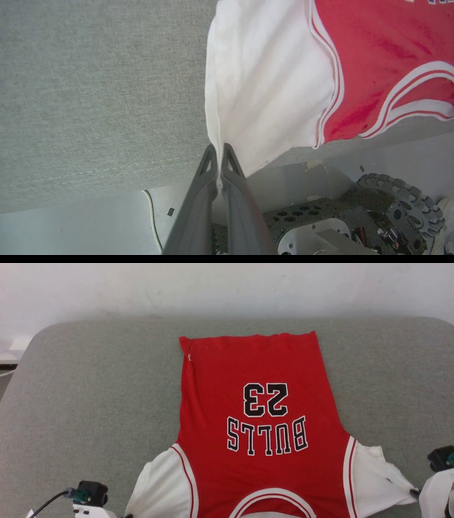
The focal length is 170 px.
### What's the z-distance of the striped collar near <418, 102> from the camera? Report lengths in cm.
17.4

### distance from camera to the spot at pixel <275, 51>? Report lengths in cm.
13.5

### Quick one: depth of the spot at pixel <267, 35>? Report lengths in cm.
12.9

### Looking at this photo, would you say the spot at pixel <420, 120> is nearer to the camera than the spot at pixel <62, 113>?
no

